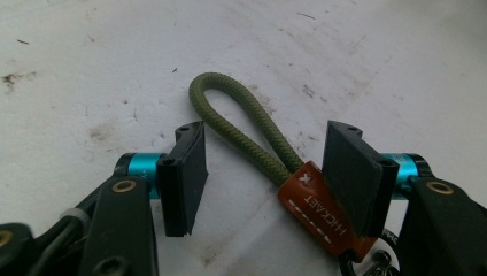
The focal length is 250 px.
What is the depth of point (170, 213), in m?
0.070
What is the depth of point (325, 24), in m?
0.175
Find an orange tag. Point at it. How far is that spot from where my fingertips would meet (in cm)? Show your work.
Where the fingertips would meet: at (264, 154), depth ~ 11.4 cm
Orange tag: at (322, 215), depth ~ 9.6 cm
Ahead = object depth - fingertip depth = 9.6 - 11.4 = -1.8 cm
Right of the fingertips ~ 2.1 cm
Down from the fingertips ~ 2.2 cm
Distance = sqrt(ahead**2 + right**2 + down**2) = sqrt((-1.8)**2 + 2.1**2 + 2.2**2) = 3.5 cm
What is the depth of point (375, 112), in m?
0.142
